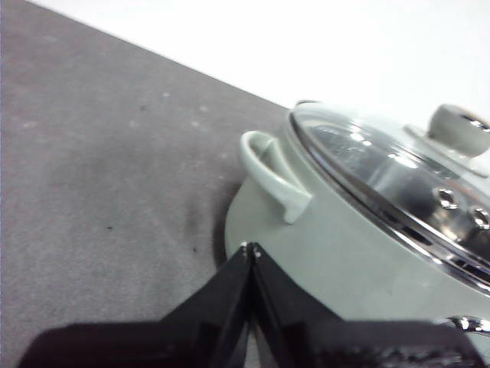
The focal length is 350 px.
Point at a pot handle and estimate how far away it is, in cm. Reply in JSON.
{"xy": [286, 189], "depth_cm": 21.1}
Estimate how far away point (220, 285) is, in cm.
9.5
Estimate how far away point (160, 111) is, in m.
0.492
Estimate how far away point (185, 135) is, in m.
0.470
